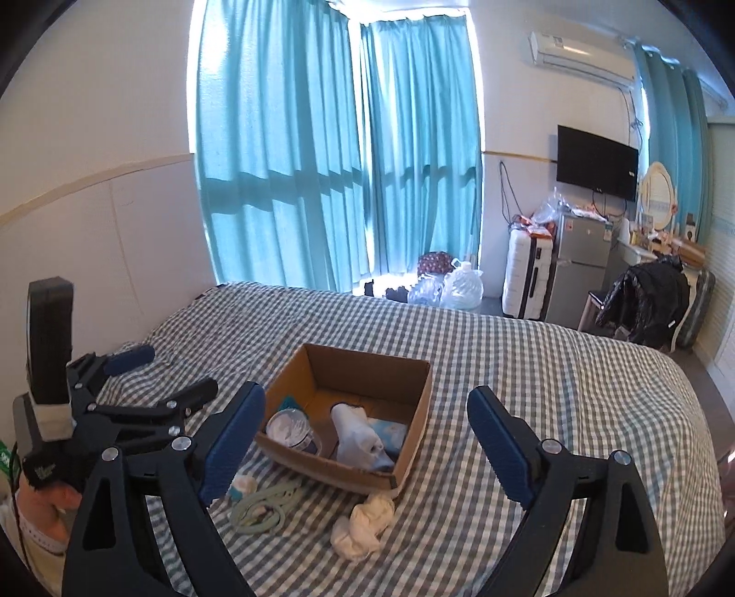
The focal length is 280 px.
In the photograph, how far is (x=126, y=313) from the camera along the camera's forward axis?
605 mm

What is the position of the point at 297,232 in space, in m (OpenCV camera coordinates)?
(-0.372, -0.410, 1.459)

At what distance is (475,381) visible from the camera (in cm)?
48.2

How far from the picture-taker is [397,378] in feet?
1.45

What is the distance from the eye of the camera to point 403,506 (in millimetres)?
312

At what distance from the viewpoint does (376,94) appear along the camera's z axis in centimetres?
182.1

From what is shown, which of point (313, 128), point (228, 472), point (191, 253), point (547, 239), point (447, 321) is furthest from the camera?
point (547, 239)

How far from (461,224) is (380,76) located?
1455mm

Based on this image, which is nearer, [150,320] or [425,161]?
[150,320]

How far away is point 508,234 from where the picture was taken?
1933 mm

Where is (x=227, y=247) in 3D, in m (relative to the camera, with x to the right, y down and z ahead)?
(-0.577, -0.252, 1.051)

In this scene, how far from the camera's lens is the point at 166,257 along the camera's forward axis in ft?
2.38

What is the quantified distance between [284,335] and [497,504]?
0.55 metres

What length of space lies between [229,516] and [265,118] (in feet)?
4.72

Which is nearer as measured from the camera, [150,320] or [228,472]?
[228,472]

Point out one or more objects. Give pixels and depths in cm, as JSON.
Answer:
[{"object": "pale blue packet", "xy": [391, 432], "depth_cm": 40.4}, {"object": "crumpled white cloth", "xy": [362, 526], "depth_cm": 26.6}]

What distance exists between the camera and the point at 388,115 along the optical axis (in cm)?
191.1

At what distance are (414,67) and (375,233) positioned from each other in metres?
1.52
